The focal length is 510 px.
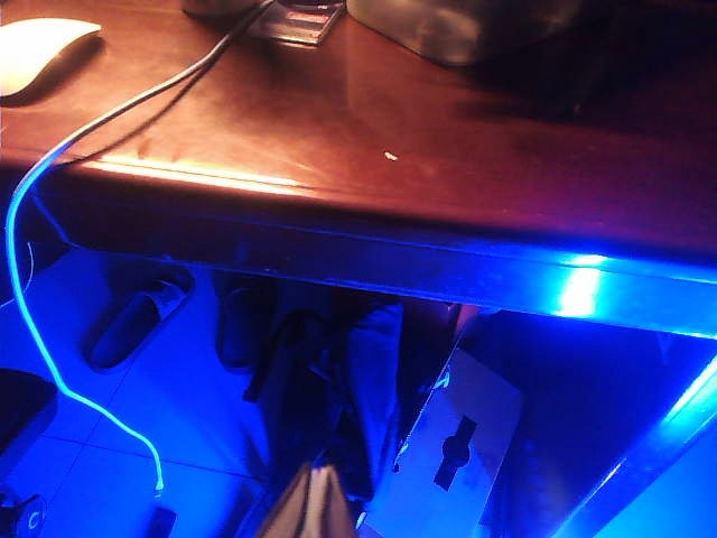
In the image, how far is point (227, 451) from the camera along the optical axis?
999mm

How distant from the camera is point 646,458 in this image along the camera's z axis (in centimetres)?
43.0

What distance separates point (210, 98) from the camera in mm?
337

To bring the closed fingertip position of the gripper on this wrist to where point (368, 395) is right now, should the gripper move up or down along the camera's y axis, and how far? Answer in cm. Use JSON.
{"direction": "down", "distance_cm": 13.4}

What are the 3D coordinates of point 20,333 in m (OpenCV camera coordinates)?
(-0.772, 0.140, 1.135)

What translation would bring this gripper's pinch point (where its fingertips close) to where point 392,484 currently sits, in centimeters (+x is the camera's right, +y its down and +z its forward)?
(4.5, 27.4, 64.7)

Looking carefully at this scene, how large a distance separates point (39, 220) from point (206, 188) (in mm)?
112

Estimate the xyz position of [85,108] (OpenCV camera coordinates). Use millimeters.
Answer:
(-179, -103, 324)

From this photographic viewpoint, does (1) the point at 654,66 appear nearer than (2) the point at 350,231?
No

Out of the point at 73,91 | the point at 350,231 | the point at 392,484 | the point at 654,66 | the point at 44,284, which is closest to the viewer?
the point at 350,231

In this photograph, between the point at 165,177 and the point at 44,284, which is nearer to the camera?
the point at 165,177

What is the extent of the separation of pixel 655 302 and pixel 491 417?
0.59m

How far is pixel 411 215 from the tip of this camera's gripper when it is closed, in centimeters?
18.5

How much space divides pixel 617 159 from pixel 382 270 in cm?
15.2

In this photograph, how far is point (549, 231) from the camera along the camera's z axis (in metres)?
0.26

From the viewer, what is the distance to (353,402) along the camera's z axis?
0.69 metres

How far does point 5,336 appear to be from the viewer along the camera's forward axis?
1129 millimetres

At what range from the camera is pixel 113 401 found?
106.3 cm

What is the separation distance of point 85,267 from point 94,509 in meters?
0.62

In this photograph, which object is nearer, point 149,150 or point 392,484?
point 149,150

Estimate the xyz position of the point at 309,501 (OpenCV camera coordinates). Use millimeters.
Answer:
(-9, 37, 82)

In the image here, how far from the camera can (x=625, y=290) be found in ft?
0.87

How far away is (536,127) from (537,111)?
0.74 inches

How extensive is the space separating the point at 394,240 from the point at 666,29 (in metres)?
0.34

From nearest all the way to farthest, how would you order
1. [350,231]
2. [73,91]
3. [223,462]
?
[350,231] < [73,91] < [223,462]

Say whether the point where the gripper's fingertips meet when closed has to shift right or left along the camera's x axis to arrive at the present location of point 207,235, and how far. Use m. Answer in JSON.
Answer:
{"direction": "left", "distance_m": 0.082}

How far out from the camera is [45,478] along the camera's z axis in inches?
37.90
